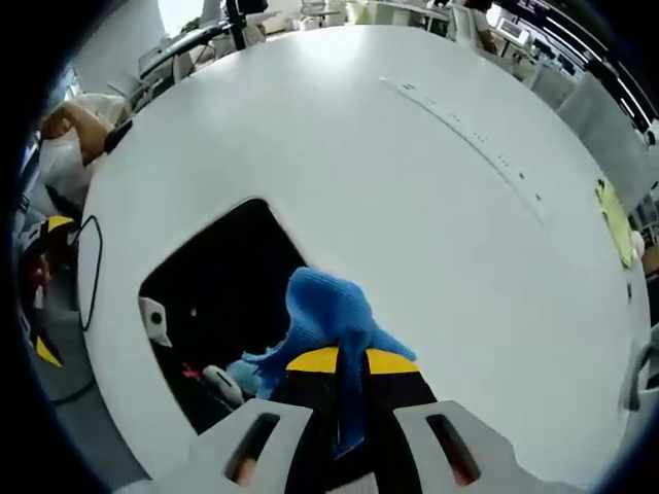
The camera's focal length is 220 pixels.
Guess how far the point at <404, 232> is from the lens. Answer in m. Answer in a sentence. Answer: The camera is separated from the point at <404, 232> by 0.162m.
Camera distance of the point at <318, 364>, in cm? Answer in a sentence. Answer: The point at <318, 364> appears at a camera distance of 8.7cm.
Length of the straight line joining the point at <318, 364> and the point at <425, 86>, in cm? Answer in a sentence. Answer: The 3D distance between the point at <318, 364> and the point at <425, 86> comes to 37.5cm.
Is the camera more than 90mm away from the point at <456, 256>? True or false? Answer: true
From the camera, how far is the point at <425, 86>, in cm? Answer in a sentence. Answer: Along the camera's viewing axis, the point at <425, 86> is 24.9cm out.
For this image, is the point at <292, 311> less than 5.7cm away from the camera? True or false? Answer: false
